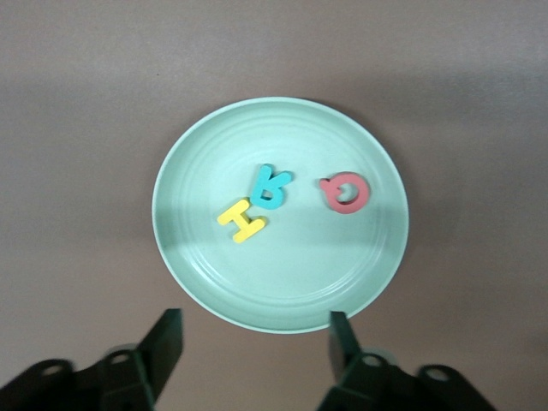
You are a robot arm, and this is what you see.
quick q: the point at (506, 58) under 300 mm from the cam? Return a boolean.
true
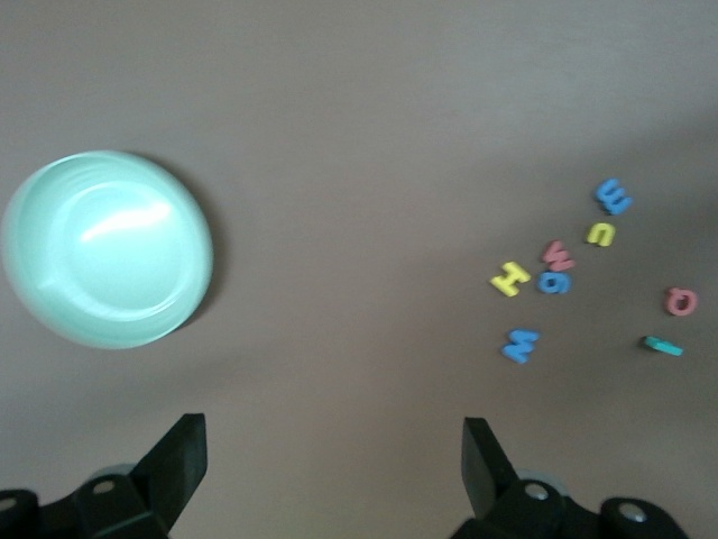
quick q: the point at (267, 292) under 700 mm from the cam? Return a boolean.
true
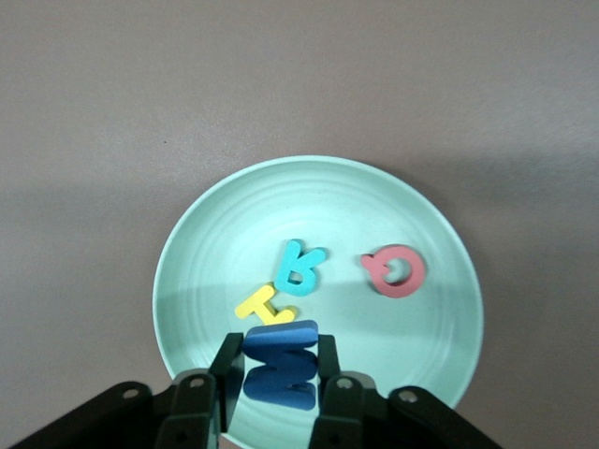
quick q: the point at (315, 124) under 510 mm from the cam? Return a boolean.
true
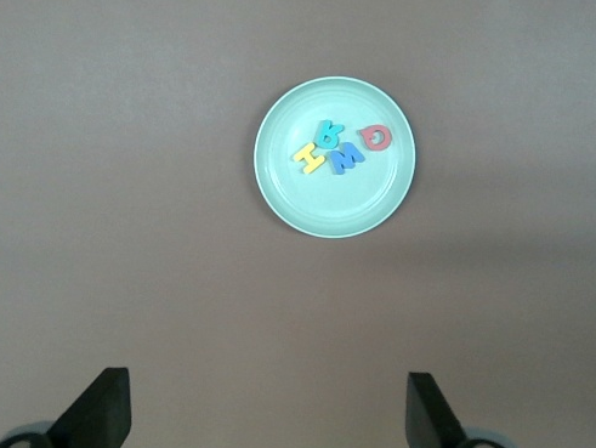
quick q: the point at (283, 355) under 500 mm from the cam? Return a boolean.
false
